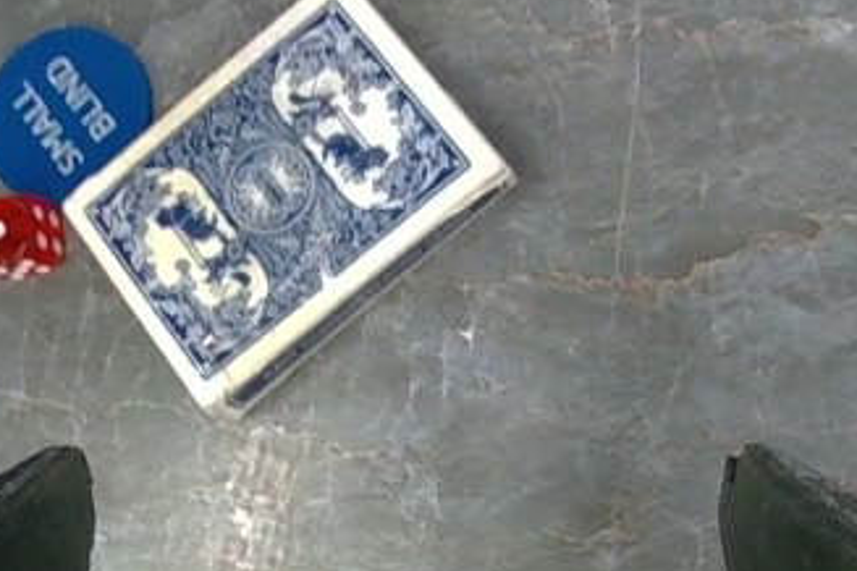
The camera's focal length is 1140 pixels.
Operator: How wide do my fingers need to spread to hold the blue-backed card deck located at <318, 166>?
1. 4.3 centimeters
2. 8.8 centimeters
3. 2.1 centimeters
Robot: 2. 8.8 centimeters
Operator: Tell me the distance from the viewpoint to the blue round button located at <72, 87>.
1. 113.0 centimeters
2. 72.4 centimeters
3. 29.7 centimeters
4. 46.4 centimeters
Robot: 3. 29.7 centimeters
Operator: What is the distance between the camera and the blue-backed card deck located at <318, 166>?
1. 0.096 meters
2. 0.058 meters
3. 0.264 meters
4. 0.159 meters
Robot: 3. 0.264 meters
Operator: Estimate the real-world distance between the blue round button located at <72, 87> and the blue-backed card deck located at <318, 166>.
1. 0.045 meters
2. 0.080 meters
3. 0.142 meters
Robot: 2. 0.080 meters
